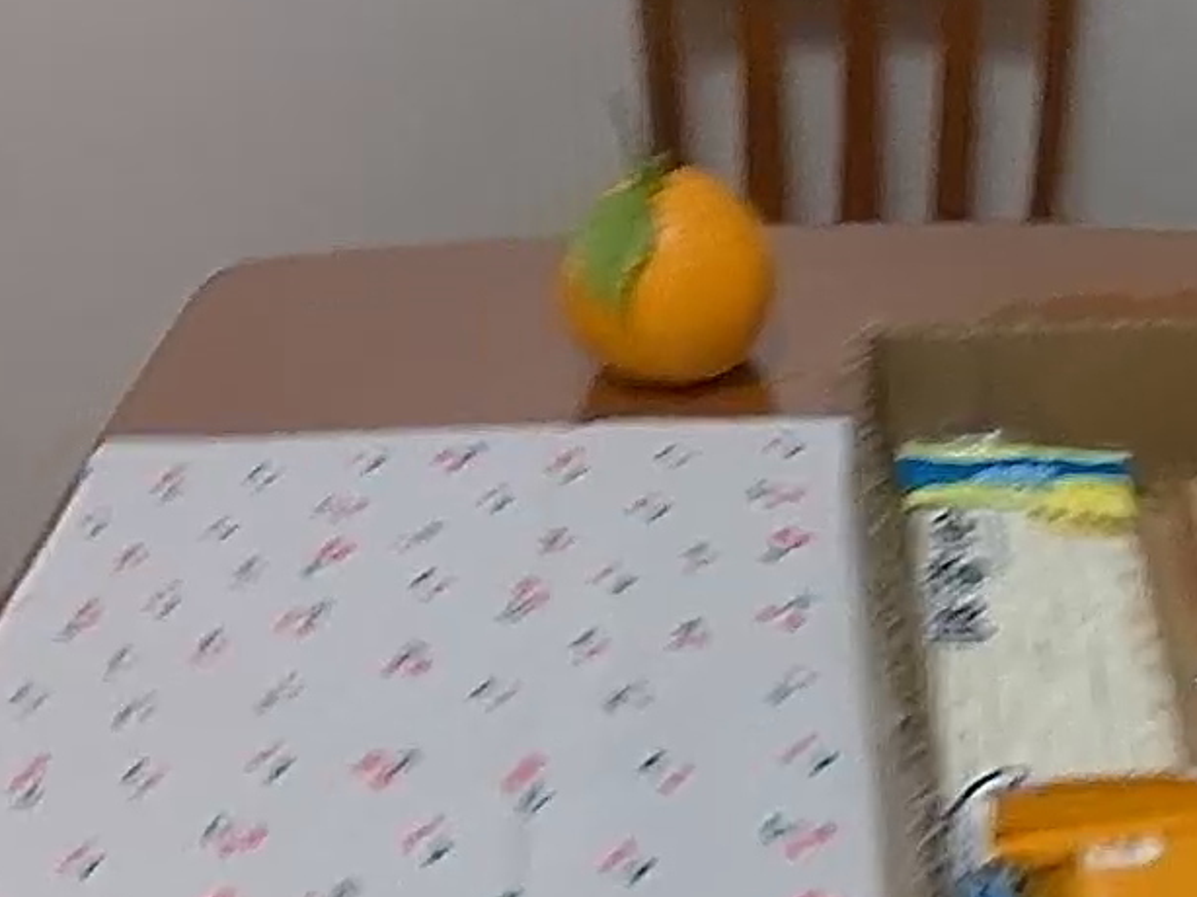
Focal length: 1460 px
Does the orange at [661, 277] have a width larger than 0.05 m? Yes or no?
yes

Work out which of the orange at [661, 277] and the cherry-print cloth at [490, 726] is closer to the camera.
the cherry-print cloth

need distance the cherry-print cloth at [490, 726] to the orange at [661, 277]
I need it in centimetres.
about 18.7 cm

